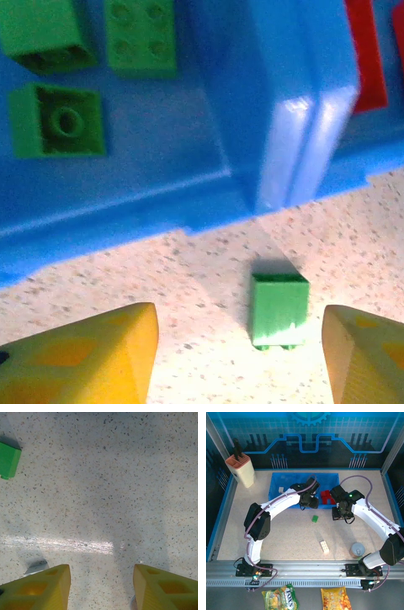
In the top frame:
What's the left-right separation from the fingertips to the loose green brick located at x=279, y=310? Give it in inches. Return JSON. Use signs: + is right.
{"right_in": 0.9}
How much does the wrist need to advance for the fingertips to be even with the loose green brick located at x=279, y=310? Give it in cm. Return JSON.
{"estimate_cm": 7.0}
